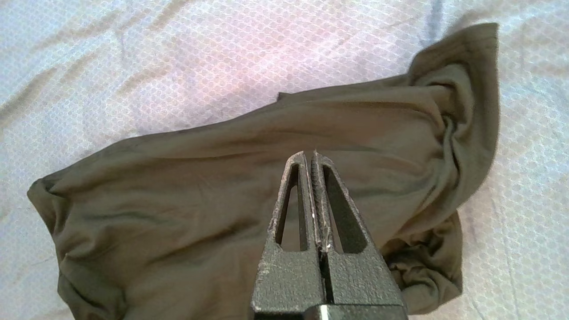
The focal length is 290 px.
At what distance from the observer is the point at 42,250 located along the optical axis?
350 mm

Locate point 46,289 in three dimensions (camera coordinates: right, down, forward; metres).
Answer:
(-0.293, 0.154, 0.343)

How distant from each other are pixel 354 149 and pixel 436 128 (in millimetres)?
72

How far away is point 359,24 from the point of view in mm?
284

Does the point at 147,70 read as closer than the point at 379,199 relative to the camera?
No

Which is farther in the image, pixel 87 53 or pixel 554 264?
pixel 87 53

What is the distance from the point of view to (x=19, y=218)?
358mm

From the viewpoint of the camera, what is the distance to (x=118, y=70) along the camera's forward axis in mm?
334

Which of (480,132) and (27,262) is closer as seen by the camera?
(480,132)

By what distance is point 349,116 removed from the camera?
0.26 metres

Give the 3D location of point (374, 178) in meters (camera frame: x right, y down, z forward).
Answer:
(0.075, 0.014, 0.246)

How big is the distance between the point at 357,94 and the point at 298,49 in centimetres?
8.7

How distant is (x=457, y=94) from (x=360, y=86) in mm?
84

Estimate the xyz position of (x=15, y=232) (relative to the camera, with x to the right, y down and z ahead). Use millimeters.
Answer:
(-344, 89, 358)

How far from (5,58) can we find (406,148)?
48.5 centimetres

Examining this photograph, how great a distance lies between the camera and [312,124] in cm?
25.5

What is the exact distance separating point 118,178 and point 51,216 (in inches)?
4.28

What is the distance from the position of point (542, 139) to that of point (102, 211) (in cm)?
41.6

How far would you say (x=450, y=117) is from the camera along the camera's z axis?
0.806ft

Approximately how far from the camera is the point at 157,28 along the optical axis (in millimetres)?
322

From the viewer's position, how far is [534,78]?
0.812 feet
